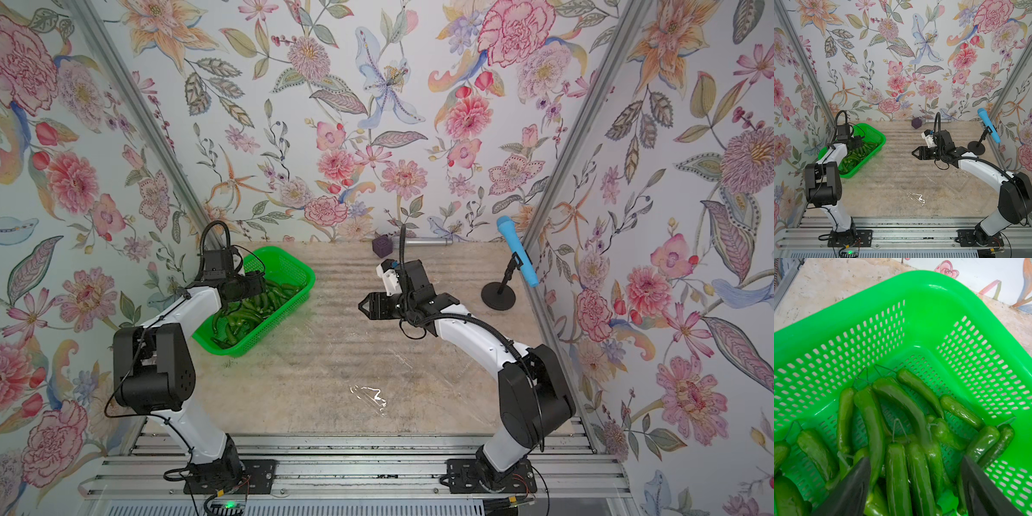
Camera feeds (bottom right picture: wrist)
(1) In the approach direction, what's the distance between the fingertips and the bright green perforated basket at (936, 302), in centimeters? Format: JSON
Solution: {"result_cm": 12.9}
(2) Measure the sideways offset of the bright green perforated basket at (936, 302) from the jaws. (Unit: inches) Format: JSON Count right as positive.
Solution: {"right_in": 0.9}
